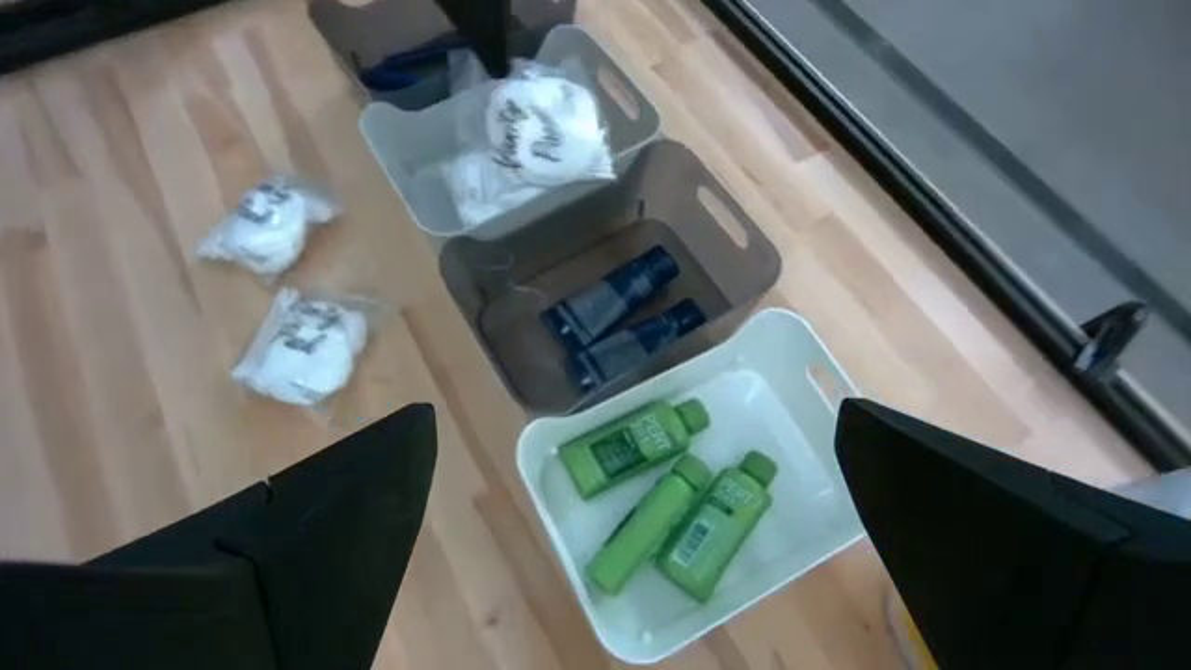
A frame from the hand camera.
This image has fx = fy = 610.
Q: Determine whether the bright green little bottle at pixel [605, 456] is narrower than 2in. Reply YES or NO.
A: YES
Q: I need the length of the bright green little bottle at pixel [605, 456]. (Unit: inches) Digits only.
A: 3.9
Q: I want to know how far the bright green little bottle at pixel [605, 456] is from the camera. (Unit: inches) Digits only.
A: 15.2
